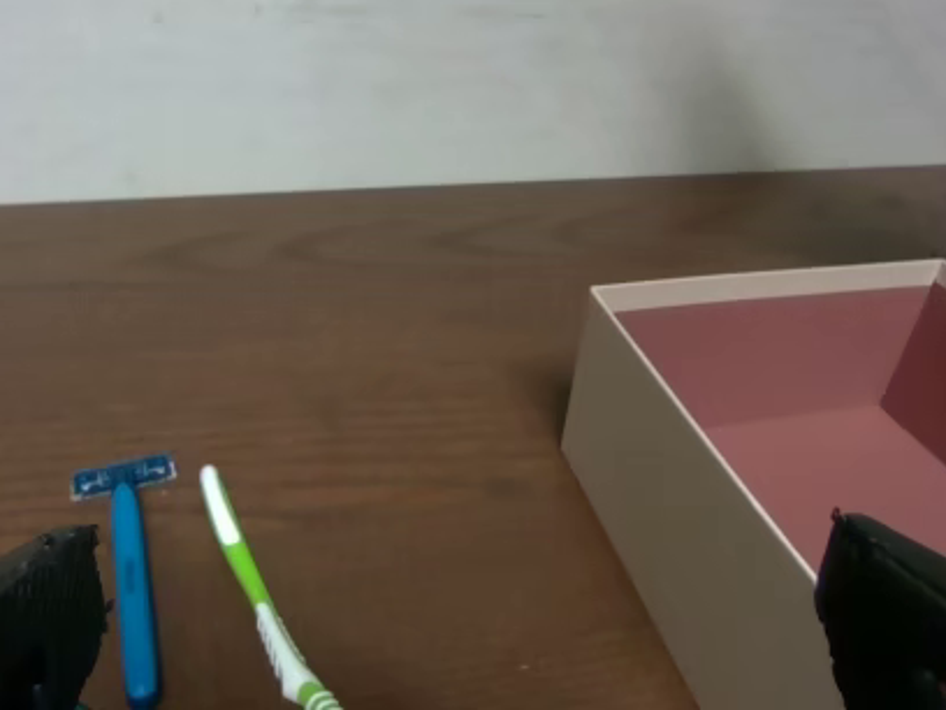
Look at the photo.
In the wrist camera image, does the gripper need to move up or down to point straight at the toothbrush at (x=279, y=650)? Shift down, then it points at the toothbrush at (x=279, y=650).
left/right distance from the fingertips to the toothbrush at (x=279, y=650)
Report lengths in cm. About 5.7 centimeters left.
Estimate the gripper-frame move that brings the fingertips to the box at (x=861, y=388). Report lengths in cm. Using the gripper's own axes, the move from the fingertips to the box at (x=861, y=388) is 22.0 centimeters right, 14.8 centimeters down and 26.5 centimeters forward.
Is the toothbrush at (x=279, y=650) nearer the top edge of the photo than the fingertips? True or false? False.
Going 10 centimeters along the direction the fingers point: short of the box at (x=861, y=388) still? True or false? True.
